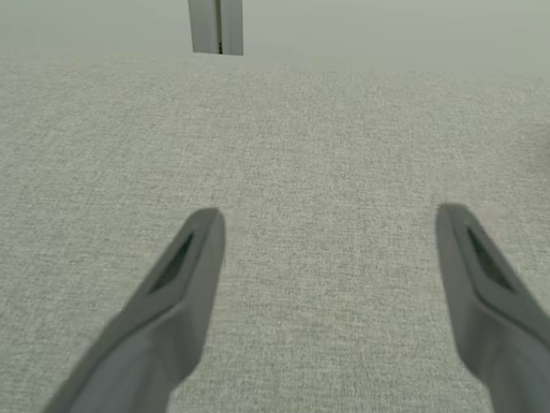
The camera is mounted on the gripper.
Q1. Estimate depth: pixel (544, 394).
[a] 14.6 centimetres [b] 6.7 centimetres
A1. b

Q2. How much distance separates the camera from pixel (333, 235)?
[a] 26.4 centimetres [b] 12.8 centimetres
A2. a

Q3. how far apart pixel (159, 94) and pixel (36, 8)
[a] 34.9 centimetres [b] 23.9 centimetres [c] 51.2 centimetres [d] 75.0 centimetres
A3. c

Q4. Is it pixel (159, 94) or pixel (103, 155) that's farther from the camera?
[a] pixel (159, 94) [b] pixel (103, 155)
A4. a

